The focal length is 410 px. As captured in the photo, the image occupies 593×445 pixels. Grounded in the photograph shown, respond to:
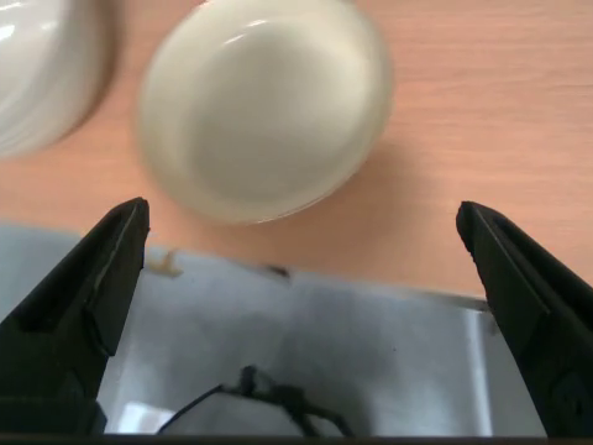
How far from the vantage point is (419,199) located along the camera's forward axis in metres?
0.214

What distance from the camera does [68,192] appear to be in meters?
0.250

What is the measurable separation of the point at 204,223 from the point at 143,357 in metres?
0.948

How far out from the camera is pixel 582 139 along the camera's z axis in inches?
8.25

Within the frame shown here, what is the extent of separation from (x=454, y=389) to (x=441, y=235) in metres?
0.793

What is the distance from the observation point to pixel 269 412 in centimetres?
75.5

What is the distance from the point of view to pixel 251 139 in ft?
0.786

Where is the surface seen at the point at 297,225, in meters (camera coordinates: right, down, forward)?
(0.000, 0.002, 0.220)

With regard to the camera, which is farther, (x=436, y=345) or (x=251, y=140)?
(x=436, y=345)

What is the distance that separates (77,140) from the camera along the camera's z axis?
261 mm

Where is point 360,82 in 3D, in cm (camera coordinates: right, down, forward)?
(3.7, -8.2, 23.7)

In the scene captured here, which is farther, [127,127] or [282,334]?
[282,334]

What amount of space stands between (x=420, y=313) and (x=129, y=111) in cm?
80.3

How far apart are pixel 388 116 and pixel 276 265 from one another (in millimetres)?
103

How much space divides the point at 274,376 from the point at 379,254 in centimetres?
83.1

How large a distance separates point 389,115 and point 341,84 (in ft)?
0.113

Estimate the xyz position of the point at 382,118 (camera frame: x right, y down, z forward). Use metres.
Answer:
(0.048, -0.058, 0.228)

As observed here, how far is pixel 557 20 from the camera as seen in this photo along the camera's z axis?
0.756 ft

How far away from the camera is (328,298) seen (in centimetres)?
96.0

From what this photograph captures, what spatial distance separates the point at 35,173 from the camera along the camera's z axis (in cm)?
25.8
